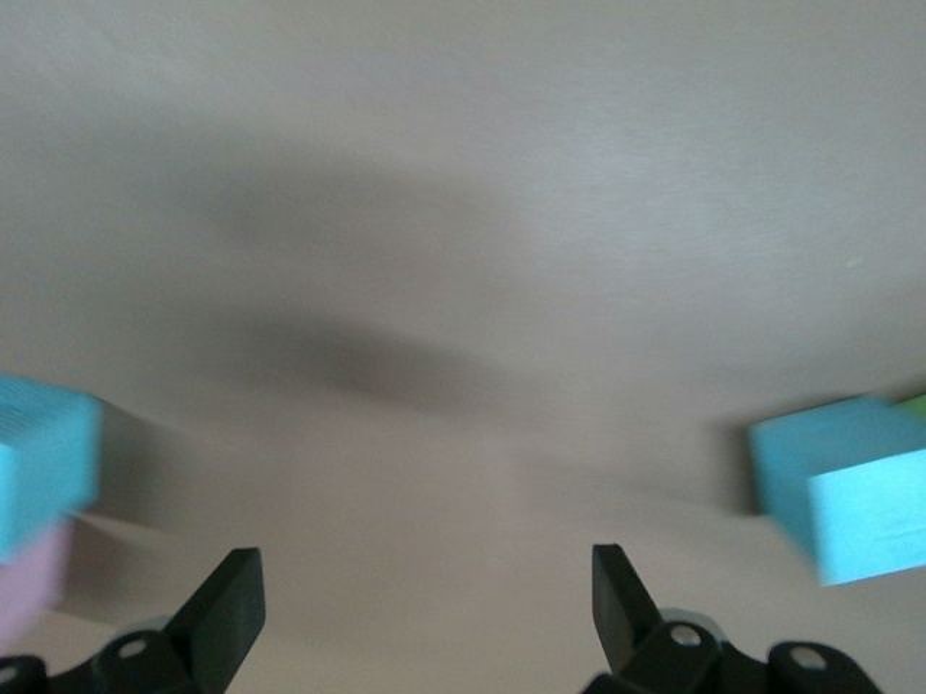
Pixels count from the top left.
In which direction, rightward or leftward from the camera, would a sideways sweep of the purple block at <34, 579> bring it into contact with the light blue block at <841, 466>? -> Rightward.
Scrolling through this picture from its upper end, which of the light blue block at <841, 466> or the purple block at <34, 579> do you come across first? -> The light blue block.
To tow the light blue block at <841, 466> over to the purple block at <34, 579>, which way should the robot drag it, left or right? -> Left.
